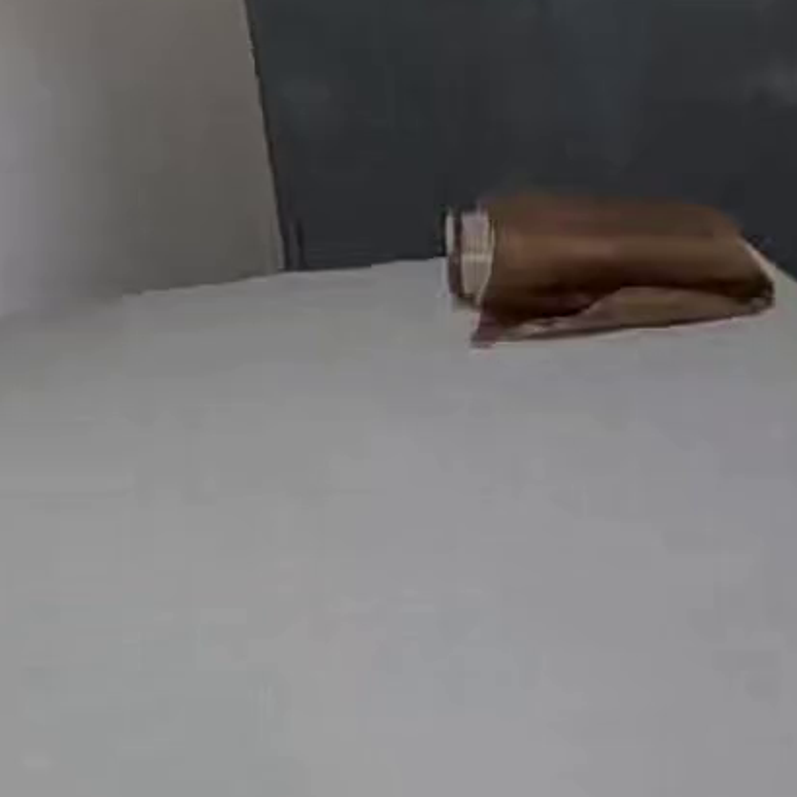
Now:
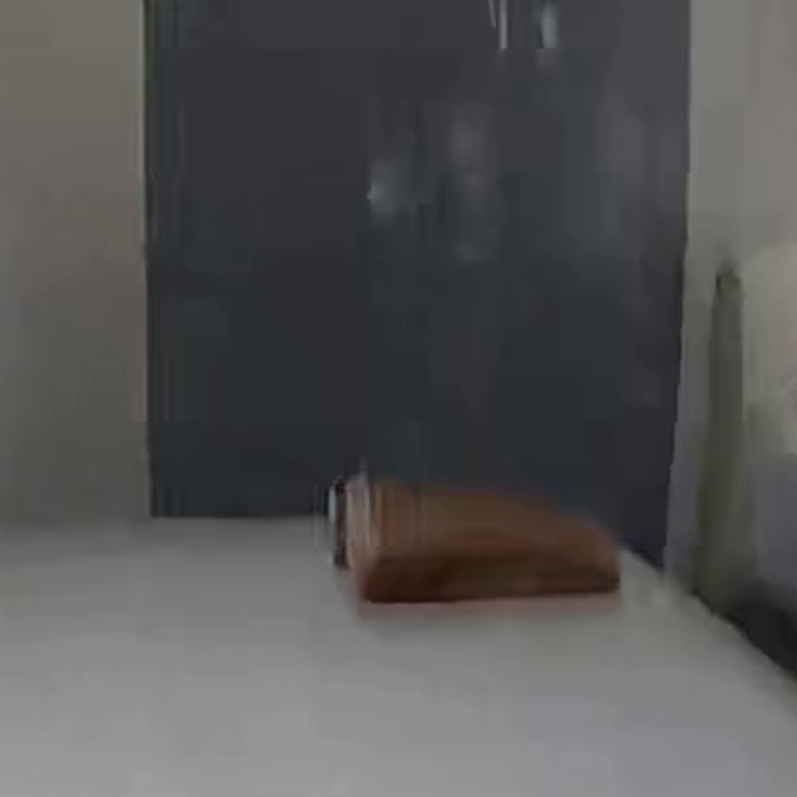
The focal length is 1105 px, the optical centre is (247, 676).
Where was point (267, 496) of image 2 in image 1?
[400, 232]
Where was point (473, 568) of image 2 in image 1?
[611, 288]
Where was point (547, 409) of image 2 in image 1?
[691, 127]
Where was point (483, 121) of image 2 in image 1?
out of view
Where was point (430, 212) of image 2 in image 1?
out of view
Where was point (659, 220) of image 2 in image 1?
out of view
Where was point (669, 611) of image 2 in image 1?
out of view
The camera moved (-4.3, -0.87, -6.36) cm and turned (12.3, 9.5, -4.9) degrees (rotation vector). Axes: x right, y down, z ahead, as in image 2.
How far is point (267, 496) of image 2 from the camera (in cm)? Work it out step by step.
In image 1: (400, 232)
Lens distortion: too large to triangulate
Depth ≈ 299.5 cm
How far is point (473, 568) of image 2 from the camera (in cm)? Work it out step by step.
In image 1: (611, 288)
Lens distortion: too large to triangulate
Depth ≈ 105.1 cm
